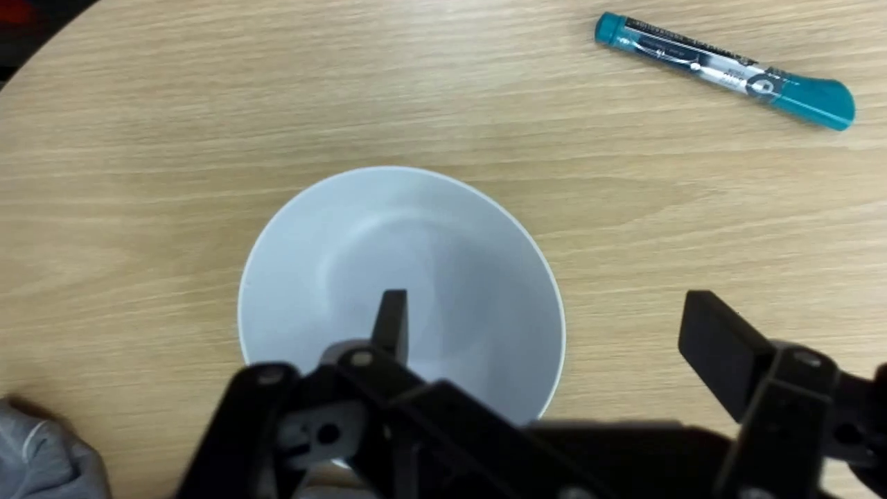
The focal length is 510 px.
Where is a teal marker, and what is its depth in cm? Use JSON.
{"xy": [721, 69], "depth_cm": 26.5}
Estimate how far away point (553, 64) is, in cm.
28.5
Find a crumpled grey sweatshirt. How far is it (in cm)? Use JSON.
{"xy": [48, 453], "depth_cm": 35.5}
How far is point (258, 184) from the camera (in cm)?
32.0
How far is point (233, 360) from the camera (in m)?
0.350
